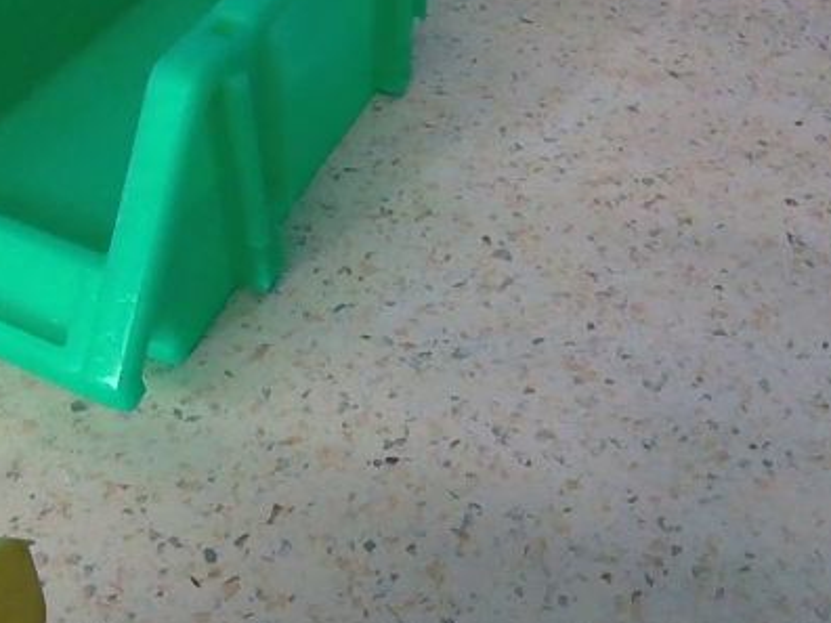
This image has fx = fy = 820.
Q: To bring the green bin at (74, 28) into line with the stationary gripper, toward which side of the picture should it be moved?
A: Right
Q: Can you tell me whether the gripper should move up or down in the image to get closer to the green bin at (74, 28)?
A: Up
